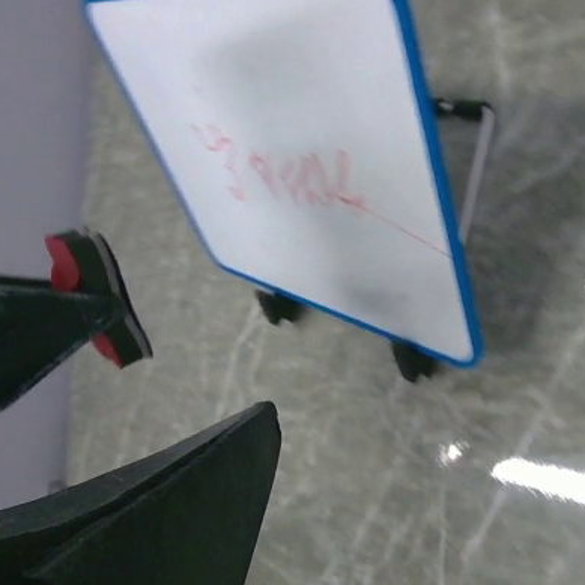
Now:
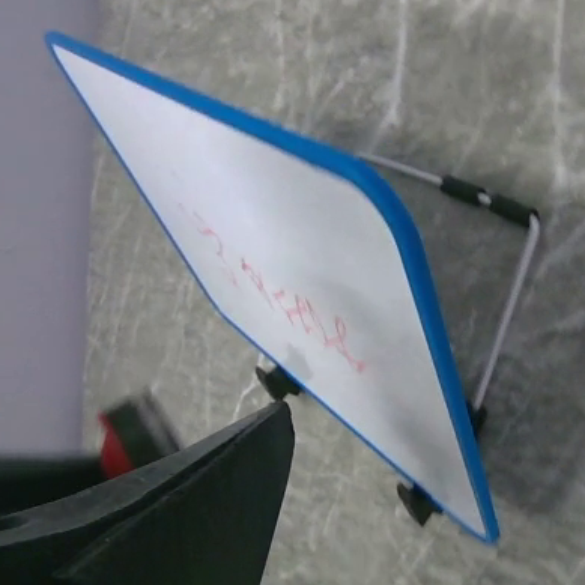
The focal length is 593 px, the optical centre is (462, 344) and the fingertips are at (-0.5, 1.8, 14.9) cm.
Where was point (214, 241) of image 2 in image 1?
[225, 151]
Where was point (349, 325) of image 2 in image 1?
[351, 152]
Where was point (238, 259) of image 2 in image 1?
[249, 157]
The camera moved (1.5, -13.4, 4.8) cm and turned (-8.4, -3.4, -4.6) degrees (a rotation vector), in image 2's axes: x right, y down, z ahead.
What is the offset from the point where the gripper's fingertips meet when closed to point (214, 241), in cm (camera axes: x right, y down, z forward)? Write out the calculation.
Match in image 1: (225, 151)
Lens distortion: small
With the camera's turn undone = (225, 151) rotated by (8.4, 3.4, 4.6) degrees = (272, 37)
Parallax in y = 37 − 241 = -204 px
Pixels from centre = 37 − 344 = -307 px
Depth = (focal length × move down − pixels from centre × move ahead) / parallax = (593 × (-13.4) − (-307) × 4.8) / (-204) = (-7946.2 − (-1473.6)) / (-204) = -6472.6 / (-204) = 31.7 cm
Right of the camera = (x − centre x) × depth / focal length = (214 − 462) × 31.7 / 593 = -13.3 cm
Down from the camera = (y − centre y) × depth / focal length = (241 − 344) × 31.7 / 593 = -5.5 cm
From the fingertips = (right, down, depth) − fingertips = (-13.3, -5.5, 31.7) − (-0.5, 1.8, 14.9) = (-12.8, -7.3, 16.8) cm
Would the fingertips close on that exact spot? no
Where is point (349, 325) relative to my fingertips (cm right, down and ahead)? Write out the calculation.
Match in image 1: (351, 152)
Lens distortion: small
With the camera's turn undone = (351, 152) rotated by (8.4, 3.4, 4.6) degrees = (401, 45)
Parallax in y = 45 − 325 = -280 px
Pixels from centre = 45 − 344 = -299 px
Depth = (focal length × move down − pixels from centre × move ahead) / parallax = (593 × (-13.4) − (-299) × 4.8) / (-280) = (-7946.2 − (-1435.2)) / (-280) = -6511 / (-280) = 23.3 cm
Right of the camera = (x − centre x) × depth / focal length = (349 − 462) × 23.3 / 593 = -4.4 cm
Down from the camera = (y − centre y) × depth / focal length = (325 − 344) × 23.3 / 593 = -0.7 cm
From the fingertips = (right, down, depth) − fingertips = (-4.4, -0.7, 23.3) − (-0.5, 1.8, 14.9) = (-3.9, -2.5, 8.4) cm
Would the fingertips close on that exact spot? no
